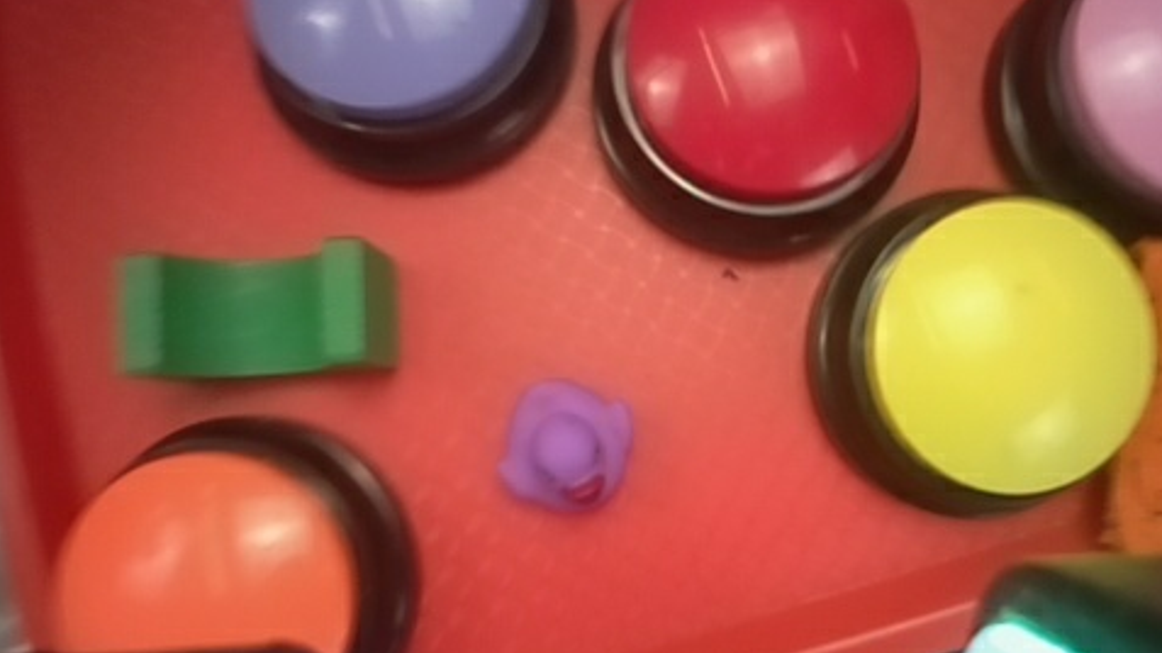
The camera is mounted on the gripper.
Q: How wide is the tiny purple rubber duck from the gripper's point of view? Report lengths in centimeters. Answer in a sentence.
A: The estimated width of the tiny purple rubber duck is 2.9 cm.
